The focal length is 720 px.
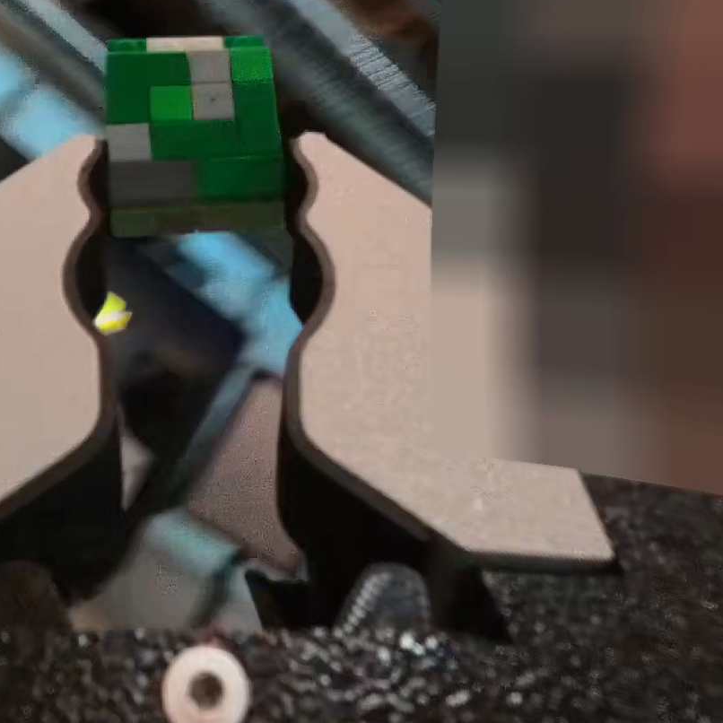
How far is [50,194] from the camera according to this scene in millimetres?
97

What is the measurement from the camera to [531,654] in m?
0.067

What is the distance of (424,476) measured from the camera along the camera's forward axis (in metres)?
0.076

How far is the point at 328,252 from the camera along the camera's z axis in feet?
0.322

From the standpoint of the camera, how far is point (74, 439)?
0.231 ft

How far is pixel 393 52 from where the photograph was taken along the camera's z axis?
3.288 meters
